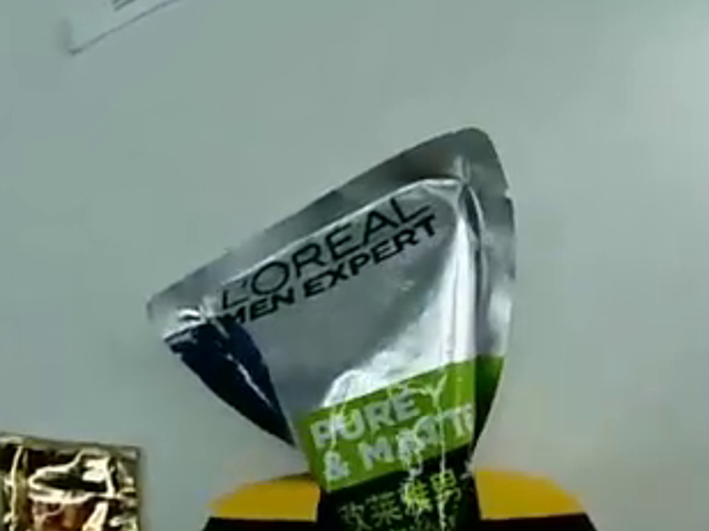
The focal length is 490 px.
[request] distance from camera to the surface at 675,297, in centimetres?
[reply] 14.1 cm
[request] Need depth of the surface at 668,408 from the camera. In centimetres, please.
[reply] 12.5 cm
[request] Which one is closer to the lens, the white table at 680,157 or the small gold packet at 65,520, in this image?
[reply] the small gold packet
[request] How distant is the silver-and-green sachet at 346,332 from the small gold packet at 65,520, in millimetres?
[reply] 115 mm
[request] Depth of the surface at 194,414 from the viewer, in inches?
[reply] 5.3 in
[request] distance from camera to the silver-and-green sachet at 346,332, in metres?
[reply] 0.101 m
